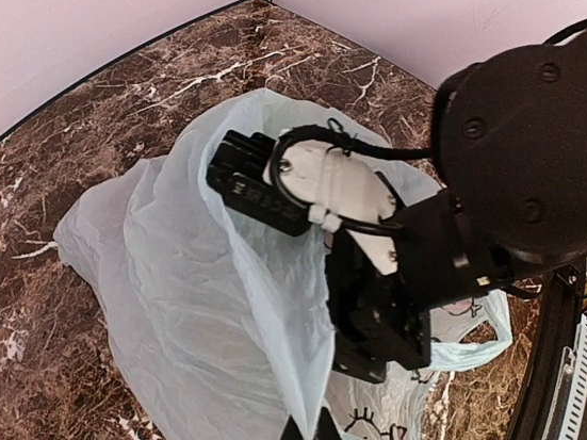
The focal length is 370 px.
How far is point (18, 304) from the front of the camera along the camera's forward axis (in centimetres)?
27.9

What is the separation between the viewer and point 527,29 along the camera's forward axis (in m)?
0.486

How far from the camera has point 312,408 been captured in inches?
3.20

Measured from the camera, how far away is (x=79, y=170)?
0.370 metres

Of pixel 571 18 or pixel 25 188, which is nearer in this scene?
pixel 25 188

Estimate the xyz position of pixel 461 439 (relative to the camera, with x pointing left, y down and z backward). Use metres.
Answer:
(-0.168, 0.219, -0.294)

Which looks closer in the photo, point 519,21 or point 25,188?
point 25,188

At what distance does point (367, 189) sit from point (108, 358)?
0.263 m

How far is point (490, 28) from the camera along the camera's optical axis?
20.77 inches

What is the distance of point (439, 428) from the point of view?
0.298m

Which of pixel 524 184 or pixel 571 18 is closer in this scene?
pixel 524 184

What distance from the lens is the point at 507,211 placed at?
0.083 metres

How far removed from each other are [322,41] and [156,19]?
0.299 m

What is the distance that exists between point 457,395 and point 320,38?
0.604 m

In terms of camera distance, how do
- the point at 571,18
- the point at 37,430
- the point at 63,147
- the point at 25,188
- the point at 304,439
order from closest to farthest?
the point at 304,439 → the point at 37,430 → the point at 25,188 → the point at 63,147 → the point at 571,18

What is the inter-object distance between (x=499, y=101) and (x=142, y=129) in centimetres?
42.1

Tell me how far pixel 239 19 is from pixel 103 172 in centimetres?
40.7

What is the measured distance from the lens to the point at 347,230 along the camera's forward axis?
16.2cm

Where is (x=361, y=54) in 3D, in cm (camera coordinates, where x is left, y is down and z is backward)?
(-12.3, -30.2, -61.5)

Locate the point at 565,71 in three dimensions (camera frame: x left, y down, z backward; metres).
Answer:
(-0.072, -0.040, -0.073)

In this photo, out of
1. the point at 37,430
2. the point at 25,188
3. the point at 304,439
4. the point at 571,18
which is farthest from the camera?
the point at 571,18

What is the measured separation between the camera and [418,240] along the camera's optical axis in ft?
0.540

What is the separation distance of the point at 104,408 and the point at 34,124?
0.368 m
